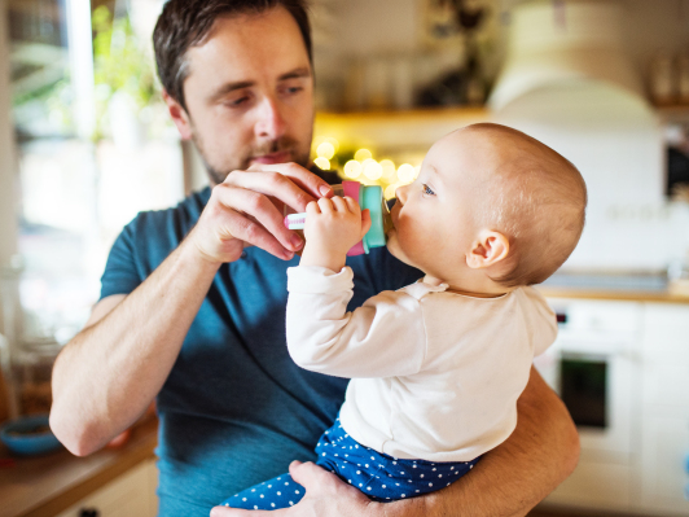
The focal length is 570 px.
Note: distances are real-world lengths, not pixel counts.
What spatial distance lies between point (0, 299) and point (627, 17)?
12.3 feet

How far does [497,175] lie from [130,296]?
2.14 ft

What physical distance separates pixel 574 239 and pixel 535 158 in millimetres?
140

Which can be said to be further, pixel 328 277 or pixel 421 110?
pixel 421 110

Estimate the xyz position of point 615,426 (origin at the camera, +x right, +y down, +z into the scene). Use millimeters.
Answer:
(1423, 884, 3020)

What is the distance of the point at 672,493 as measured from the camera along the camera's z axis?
9.73 feet

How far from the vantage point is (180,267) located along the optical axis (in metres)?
0.94

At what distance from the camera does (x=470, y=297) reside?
2.78 ft

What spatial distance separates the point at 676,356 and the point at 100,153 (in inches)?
120

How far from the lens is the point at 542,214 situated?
82 centimetres

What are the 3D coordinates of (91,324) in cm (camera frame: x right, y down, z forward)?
(-49, 13, 109)

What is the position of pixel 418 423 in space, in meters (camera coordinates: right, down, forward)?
(0.11, 0.24, 0.83)

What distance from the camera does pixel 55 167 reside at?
2440mm

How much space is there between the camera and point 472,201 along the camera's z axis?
2.72ft

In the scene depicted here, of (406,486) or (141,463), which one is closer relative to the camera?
(406,486)

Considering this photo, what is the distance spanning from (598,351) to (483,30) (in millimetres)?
2229

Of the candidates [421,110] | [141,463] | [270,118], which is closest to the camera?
[270,118]

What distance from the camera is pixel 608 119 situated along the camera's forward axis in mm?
3575

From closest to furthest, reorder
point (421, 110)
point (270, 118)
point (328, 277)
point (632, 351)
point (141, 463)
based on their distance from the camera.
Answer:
1. point (328, 277)
2. point (270, 118)
3. point (141, 463)
4. point (632, 351)
5. point (421, 110)

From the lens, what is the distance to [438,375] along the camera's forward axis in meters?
0.82

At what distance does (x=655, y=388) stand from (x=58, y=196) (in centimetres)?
304

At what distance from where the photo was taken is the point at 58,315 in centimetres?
217

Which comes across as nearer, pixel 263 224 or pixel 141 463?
pixel 263 224
